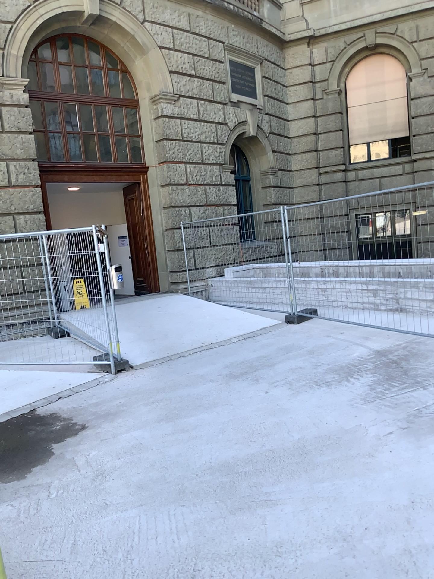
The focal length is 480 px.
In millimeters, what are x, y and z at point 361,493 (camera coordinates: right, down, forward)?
(878, 1264, 2896)

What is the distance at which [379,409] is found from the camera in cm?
411

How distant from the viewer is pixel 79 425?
15.1 feet

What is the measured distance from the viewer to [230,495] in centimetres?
305

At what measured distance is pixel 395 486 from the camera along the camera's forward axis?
2934 mm

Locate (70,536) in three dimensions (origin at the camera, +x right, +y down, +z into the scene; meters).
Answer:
(-0.86, 1.49, 2.84)

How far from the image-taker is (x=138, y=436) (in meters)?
4.19

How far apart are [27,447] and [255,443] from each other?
2042 mm

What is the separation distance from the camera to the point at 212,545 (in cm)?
257

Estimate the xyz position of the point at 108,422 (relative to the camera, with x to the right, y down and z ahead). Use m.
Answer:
(-1.03, 1.33, 4.59)

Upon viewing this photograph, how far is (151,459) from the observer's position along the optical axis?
3.72 meters

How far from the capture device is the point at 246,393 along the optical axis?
16.4 ft

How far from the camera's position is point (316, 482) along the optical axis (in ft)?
10.1

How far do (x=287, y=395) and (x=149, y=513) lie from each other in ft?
7.01
